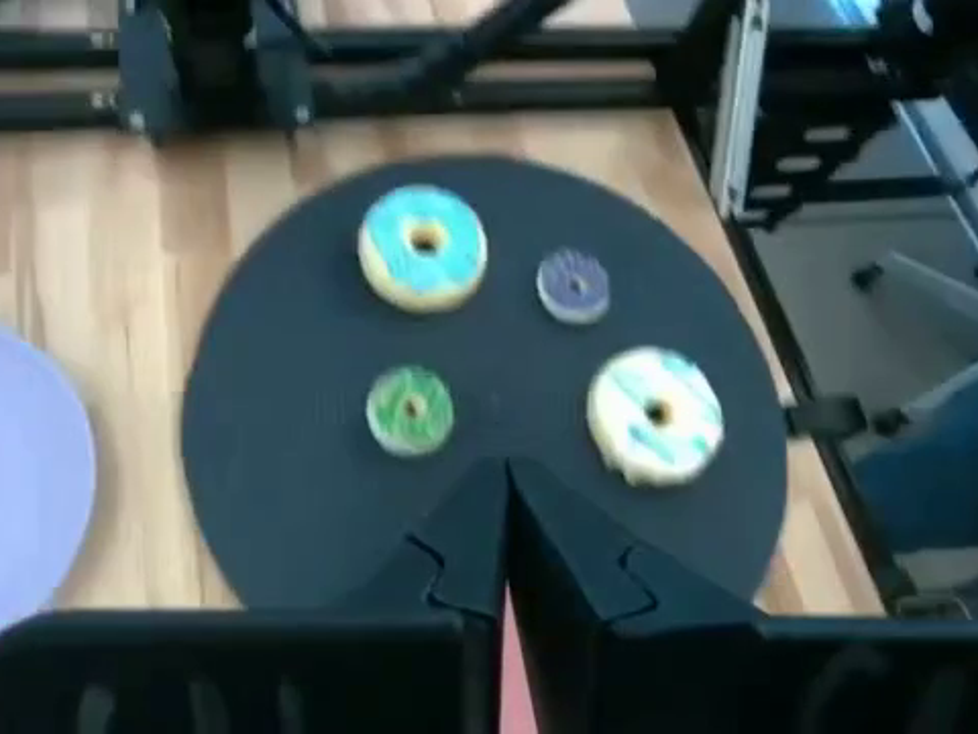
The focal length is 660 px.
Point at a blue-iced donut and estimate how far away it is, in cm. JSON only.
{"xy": [424, 233], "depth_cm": 42.8}
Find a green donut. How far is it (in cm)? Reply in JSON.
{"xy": [410, 404], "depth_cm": 39.0}
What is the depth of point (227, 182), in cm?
45.0
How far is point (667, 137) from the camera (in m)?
0.544
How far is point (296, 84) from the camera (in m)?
0.458
